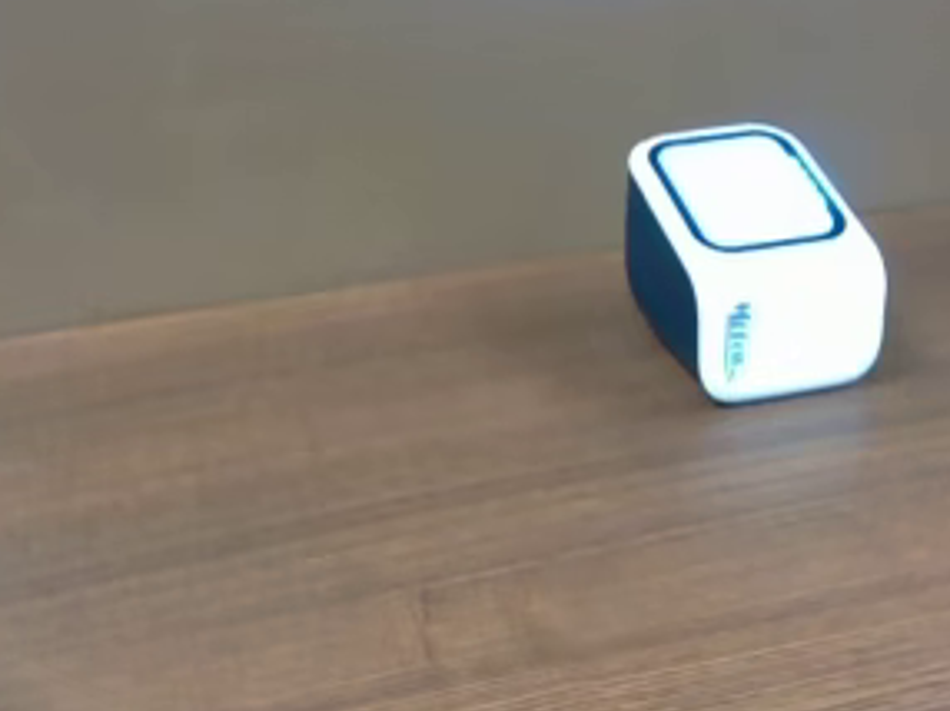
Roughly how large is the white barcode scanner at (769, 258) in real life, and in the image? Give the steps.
Actual span ≈ 11.2 cm
Edges: (628, 279), (872, 244)
Apparent span = √((872 - 628)² + (279 - 244)²) = 246 px
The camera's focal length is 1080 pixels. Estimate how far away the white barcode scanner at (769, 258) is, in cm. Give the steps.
Depth = focal length × actual span / apparent span = 1080 × 11.2 / 246 = 49.2 cm
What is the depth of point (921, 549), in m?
0.391
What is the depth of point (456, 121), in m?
0.578
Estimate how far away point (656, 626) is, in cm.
36.6
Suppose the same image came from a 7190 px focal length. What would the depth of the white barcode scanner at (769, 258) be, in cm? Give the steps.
Depth = focal length × actual span / apparent span = 7190 × 11.2 / 246 = 327.3 cm
